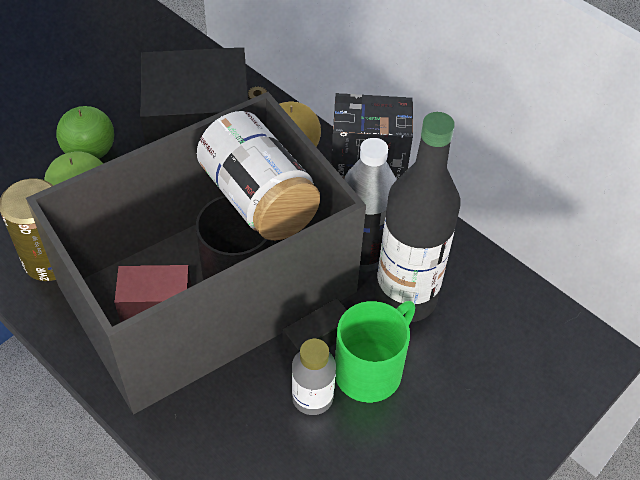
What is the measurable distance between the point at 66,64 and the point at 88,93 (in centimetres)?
7.1

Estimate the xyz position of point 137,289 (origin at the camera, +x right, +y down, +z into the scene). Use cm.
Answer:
(-20.9, 5.7, 104.1)

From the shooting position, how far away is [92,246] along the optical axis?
1068 millimetres

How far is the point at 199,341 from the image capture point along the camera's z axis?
3.182ft

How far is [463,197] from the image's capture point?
1688 mm

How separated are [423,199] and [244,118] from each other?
0.746 feet

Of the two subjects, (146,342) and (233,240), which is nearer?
(146,342)

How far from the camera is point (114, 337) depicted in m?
0.871

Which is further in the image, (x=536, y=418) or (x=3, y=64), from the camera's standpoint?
(x=3, y=64)

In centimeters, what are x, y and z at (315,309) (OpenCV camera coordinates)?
(-0.5, 8.2, 107.3)

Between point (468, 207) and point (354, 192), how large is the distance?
0.758 meters

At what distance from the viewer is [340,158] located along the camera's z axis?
1084 mm

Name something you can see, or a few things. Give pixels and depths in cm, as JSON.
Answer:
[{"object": "bottle", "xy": [420, 223], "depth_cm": 92.8}, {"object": "box", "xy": [189, 87], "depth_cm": 117.7}]

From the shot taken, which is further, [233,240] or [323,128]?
[323,128]

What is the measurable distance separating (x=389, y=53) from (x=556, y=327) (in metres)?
0.689

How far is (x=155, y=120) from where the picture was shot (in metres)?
1.153

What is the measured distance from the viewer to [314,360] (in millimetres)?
931

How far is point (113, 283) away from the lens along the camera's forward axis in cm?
109.8
